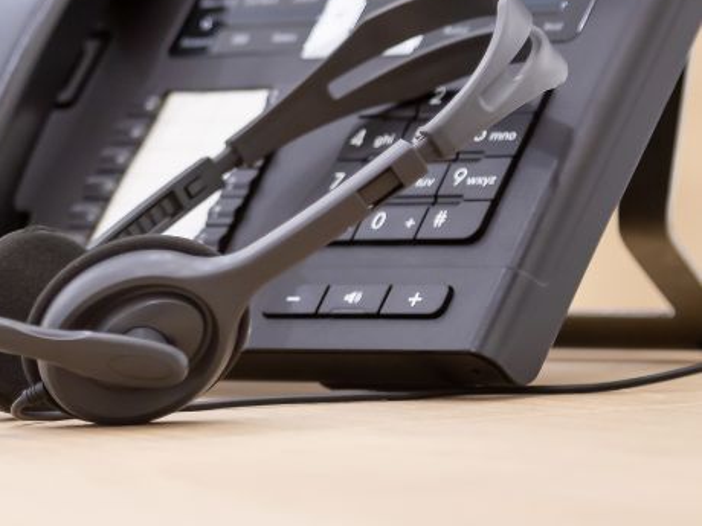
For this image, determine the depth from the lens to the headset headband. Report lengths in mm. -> 969
